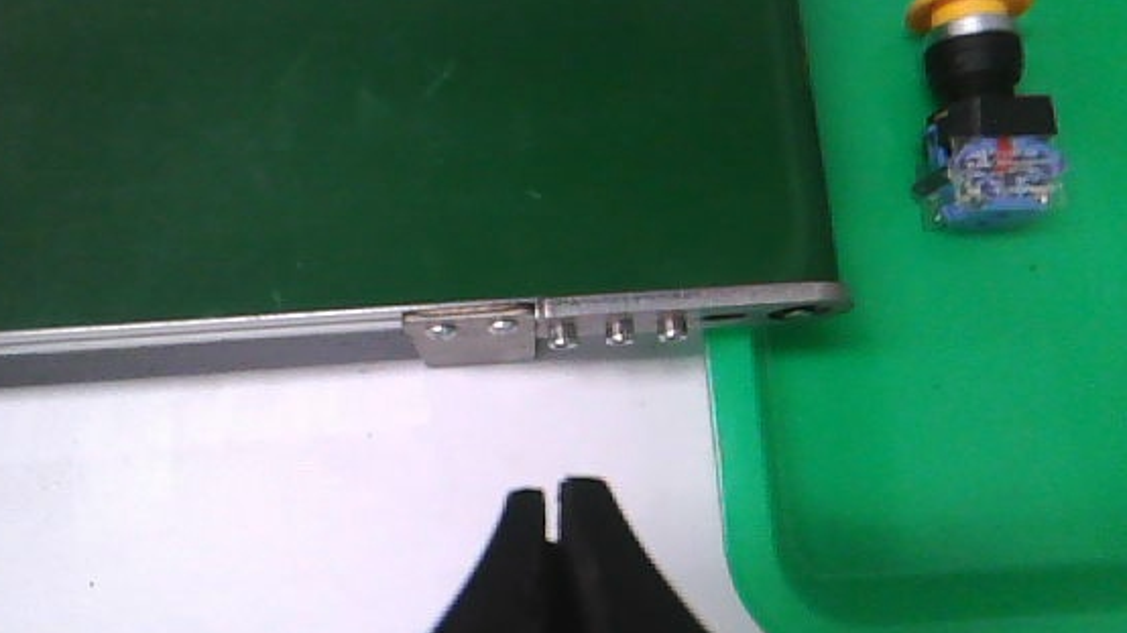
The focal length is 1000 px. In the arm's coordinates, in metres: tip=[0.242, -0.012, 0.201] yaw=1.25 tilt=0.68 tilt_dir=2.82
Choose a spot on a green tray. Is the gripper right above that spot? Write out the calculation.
Green tray: pixel (967, 461)
Spot straight below the gripper: (576, 601)
Error right in the picture: about 0.120 m
Error up in the picture: about 0.040 m
Picture right, in the arm's axes = (cos(yaw), sin(yaw)) = (cos(1.25), sin(1.25)) = (0.315, 0.949)
Picture up, in the arm's axes = (-sin(yaw), cos(yaw)) = (-0.949, 0.315)
Move = error right * picture right + error up * picture up = 0.120 * (0.315, 0.949) + 0.040 * (-0.949, 0.315) = (0.000, 0.126) m
New position = tip + move = (0.242, -0.012) + (0.000, 0.126) = (0.242, 0.114) m
Length of the move = sqrt(0.000^2 + 0.126^2) = 0.126 m
Lined up (within 0.02 m)? 0.126 >= 0.02, so no
